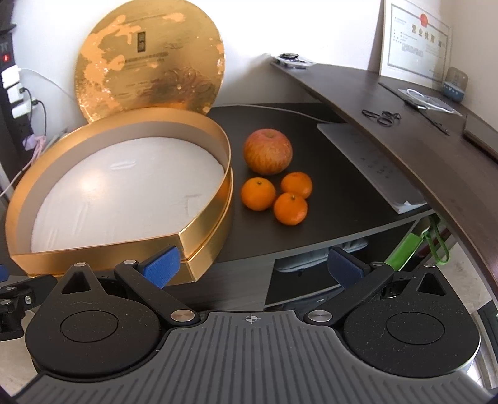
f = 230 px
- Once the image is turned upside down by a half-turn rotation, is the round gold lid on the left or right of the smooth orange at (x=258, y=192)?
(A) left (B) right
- B
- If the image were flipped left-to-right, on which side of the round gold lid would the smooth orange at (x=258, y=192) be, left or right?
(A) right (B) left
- B
